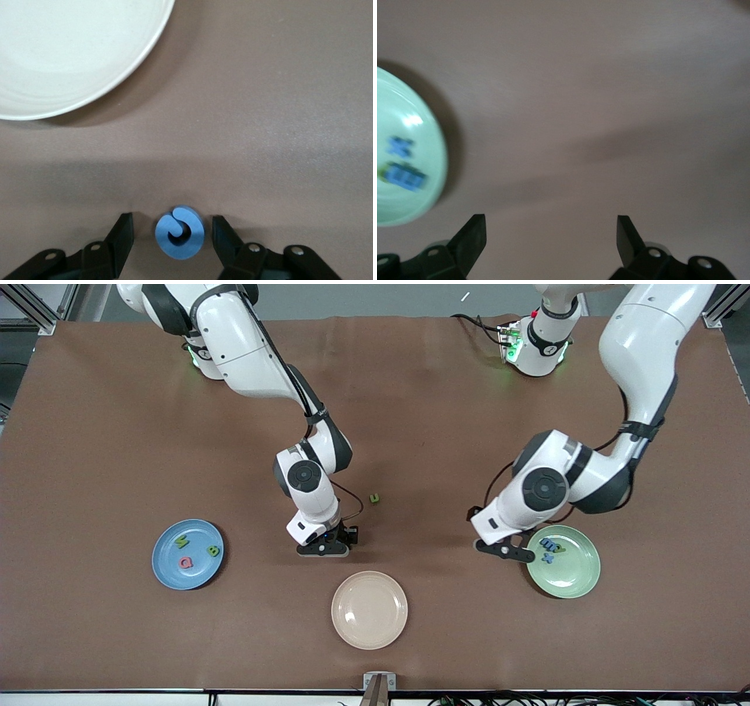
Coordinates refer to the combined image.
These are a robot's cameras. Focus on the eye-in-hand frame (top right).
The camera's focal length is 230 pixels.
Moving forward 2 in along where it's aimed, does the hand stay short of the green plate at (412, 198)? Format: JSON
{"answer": true}
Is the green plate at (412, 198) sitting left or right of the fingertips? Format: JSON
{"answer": "left"}
